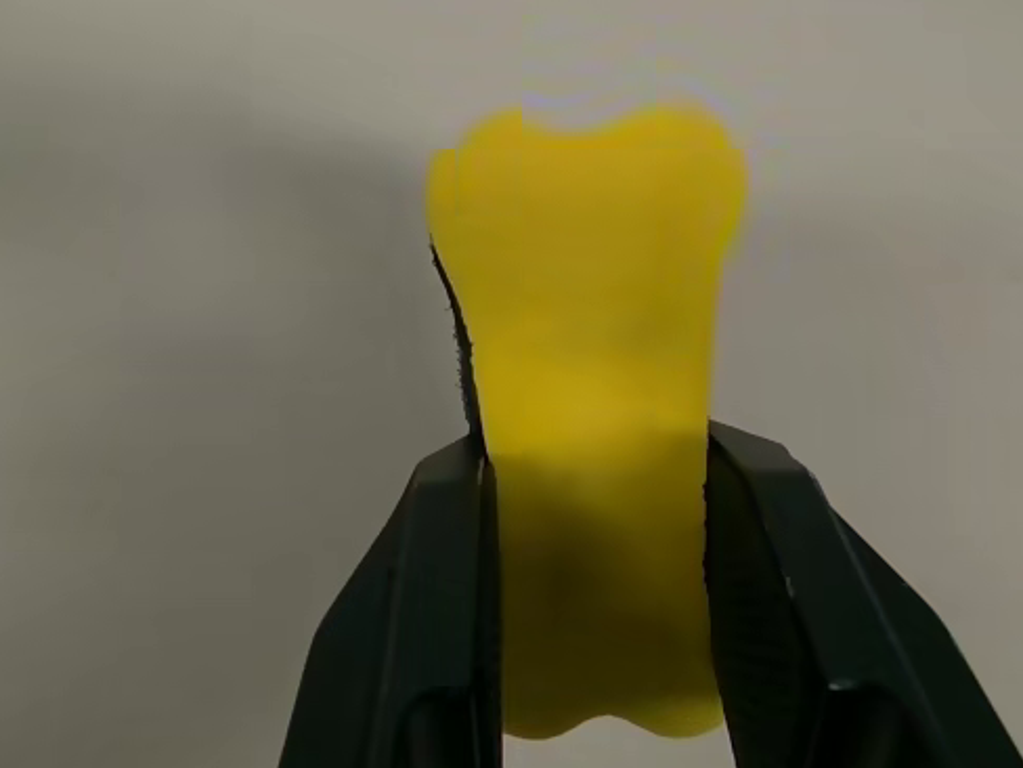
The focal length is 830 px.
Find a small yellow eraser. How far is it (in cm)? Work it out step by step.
Position in the image: (579, 242)
Opposite edges: (586, 132), (594, 717)
Apparent size = √((594 - 586)² + (717 - 132)²) = 585 px
Physical size ≈ 6.3 cm
Distance = focal length × physical size / apparent size = 830 × 6.3 / 585 = 8.9 cm
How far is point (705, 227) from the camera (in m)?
0.09
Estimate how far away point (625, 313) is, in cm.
8.7
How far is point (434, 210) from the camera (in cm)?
8.6
